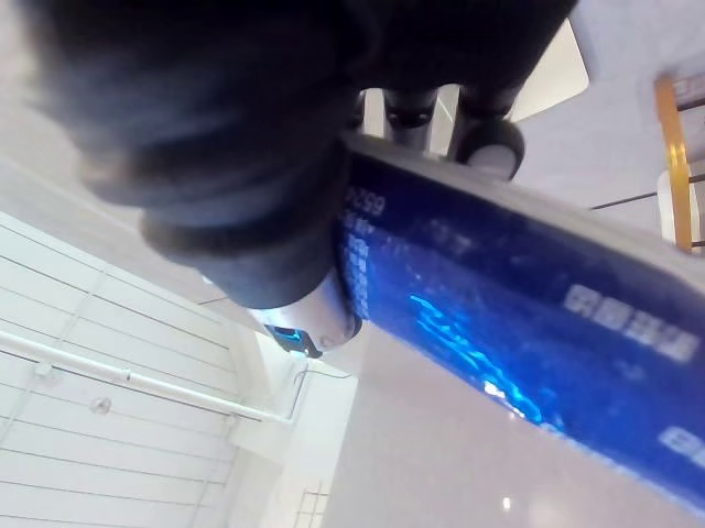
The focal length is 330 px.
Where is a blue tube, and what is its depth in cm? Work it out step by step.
Pixel: (529, 342)
Edges: (489, 396), (588, 212)
Size in the image = sqrt((588 - 489)^2 + (396 - 212)^2) = 209 px
True size: about 4.7 cm
Distance from the camera = focal length * true size / size in the image = 330 * 4.7 / 209 = 7.4 cm
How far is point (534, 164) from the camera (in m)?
0.437
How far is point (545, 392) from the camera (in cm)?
7.1
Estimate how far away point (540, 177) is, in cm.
45.2
